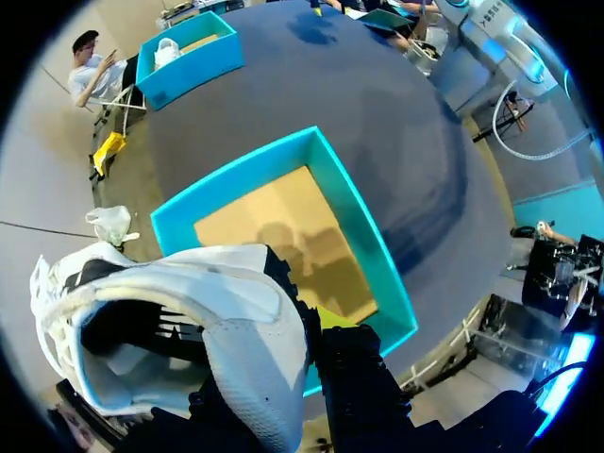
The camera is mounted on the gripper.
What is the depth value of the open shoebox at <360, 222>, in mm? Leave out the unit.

300

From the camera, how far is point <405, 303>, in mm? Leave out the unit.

265

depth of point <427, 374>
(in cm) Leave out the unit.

114.4

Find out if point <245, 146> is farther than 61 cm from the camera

No.

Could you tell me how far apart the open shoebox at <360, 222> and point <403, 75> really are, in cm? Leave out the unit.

63.8

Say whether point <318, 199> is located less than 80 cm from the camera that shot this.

Yes.

